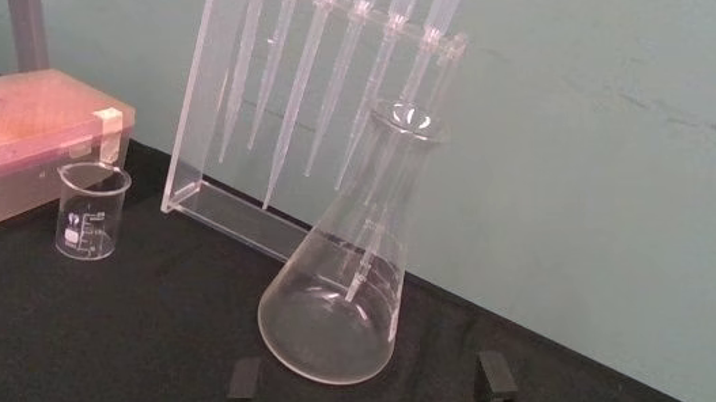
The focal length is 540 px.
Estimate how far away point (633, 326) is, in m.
0.642
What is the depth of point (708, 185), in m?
0.561
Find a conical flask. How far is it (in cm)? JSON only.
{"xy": [328, 313], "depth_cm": 30.5}
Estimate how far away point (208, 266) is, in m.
0.353
